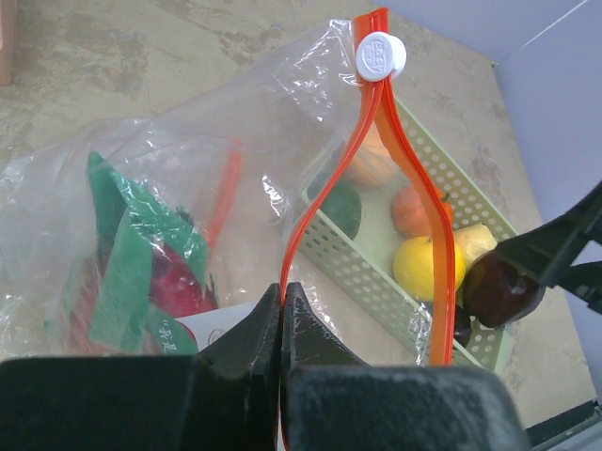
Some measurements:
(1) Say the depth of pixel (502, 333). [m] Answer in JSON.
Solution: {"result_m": 0.404}
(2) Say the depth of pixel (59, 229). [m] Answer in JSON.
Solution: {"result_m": 0.289}
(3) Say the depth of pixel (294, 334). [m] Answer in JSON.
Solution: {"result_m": 0.091}
